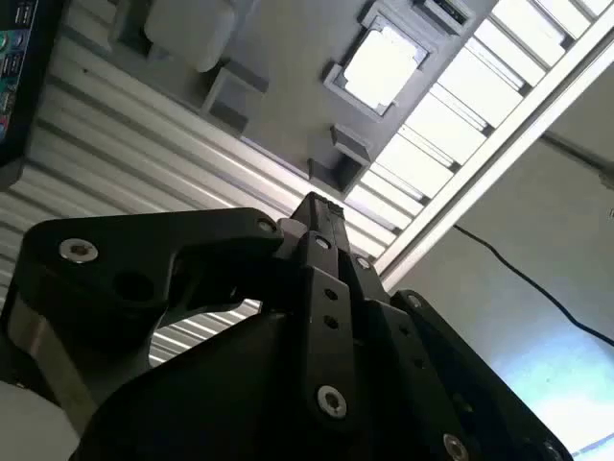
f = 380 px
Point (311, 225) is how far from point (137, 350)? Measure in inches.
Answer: 3.1 in
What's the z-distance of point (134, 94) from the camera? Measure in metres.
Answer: 0.299 m
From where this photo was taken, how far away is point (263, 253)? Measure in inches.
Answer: 4.1 in
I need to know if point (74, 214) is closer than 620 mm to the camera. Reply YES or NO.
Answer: YES
